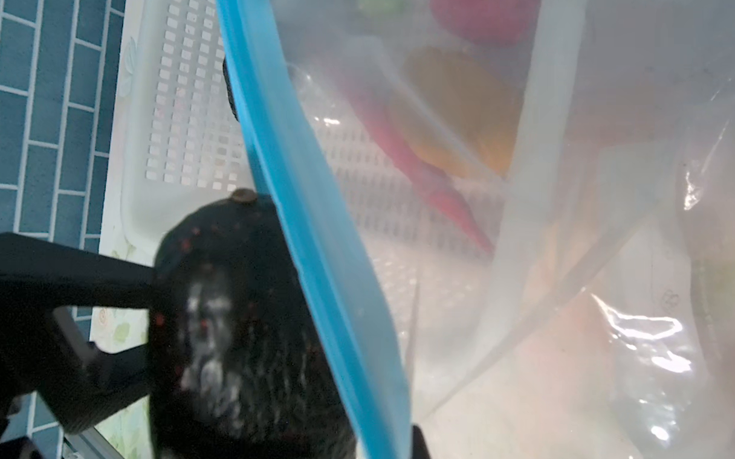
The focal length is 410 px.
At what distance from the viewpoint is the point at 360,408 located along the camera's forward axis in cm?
7.5

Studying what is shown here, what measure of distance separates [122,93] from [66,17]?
0.13 metres

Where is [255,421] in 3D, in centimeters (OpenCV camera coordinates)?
(-2.2, 3.6, 8.5)

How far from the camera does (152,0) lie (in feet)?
1.11

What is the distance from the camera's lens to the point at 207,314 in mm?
86

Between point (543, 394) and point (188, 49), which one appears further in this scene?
point (188, 49)

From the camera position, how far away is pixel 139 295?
110 mm

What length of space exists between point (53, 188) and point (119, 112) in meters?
0.15

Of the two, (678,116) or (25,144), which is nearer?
(678,116)

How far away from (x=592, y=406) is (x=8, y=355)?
10.18 inches

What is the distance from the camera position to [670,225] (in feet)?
0.68

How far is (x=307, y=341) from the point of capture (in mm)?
88

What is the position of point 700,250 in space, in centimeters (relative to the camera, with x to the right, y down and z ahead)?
(17.1, 1.0, 19.9)

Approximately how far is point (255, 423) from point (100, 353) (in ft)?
0.23

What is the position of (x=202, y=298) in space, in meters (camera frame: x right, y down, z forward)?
(-0.033, 0.013, 0.086)

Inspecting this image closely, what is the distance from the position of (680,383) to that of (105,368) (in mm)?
254

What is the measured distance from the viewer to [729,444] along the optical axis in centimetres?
19.2

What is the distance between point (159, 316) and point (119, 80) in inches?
26.73

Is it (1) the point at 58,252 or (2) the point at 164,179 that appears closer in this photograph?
(1) the point at 58,252

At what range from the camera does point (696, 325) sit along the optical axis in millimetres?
201

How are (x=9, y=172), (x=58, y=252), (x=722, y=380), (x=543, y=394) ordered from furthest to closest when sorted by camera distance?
(x=9, y=172), (x=543, y=394), (x=722, y=380), (x=58, y=252)

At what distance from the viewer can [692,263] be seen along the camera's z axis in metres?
0.20

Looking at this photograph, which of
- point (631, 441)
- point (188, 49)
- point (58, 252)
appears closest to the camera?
point (58, 252)
